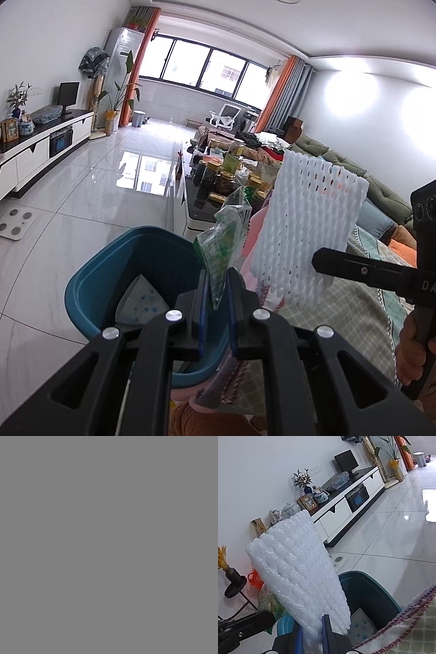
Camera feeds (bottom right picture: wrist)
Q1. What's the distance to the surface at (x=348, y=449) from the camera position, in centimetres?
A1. approximately 245.5 centimetres

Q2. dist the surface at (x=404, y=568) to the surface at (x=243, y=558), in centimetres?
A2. approximately 124.9 centimetres

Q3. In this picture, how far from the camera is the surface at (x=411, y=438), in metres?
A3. approximately 3.277 metres

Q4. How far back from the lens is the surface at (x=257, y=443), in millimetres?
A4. approximately 1497 millimetres

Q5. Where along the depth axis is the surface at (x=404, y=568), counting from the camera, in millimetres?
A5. approximately 1135 millimetres

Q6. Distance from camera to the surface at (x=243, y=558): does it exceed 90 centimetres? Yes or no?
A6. yes

